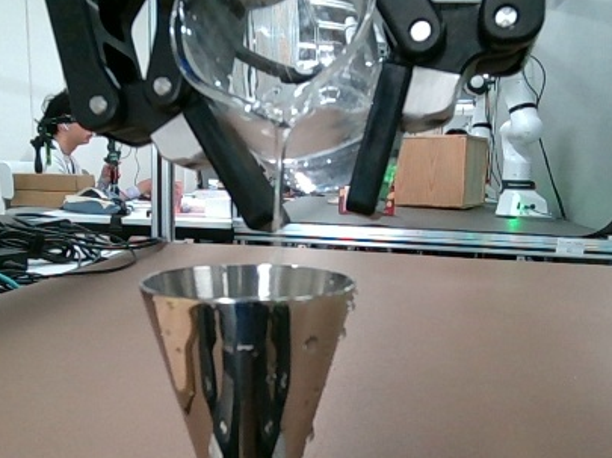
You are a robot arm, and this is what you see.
Question: What's the z-distance of the spot at pixel (543,404) from the camera?
Answer: 0.439 m

Question: Say whether the spot at pixel (40,263) sits closer to the lens than the spot at pixel (204,417) does. (yes/no)
Answer: no

Question: what is distance of the spot at pixel (416,52) to the camera
Answer: 0.194 m

Question: i need the depth for the spot at pixel (349,434)
Answer: 0.374 m

